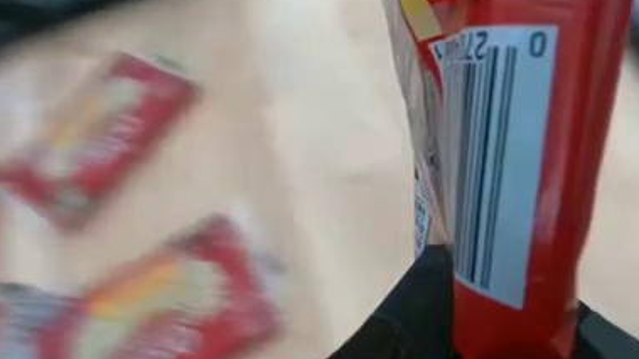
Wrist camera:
Guess how far pixel 225,236 is from the lens. I need it in centimeters. Digits only.
Answer:
42.9
What's the depth to pixel 430,273 in centimeters? Digits only.
Answer:
8.7
What's the distance from my viewpoint to pixel 125,189 in centimeters? Digits only.
Answer:
48.0
Depth difference? pixel 332,130 vs. pixel 420,287. I need it in centimeters. Digits only.
Answer:
37.1
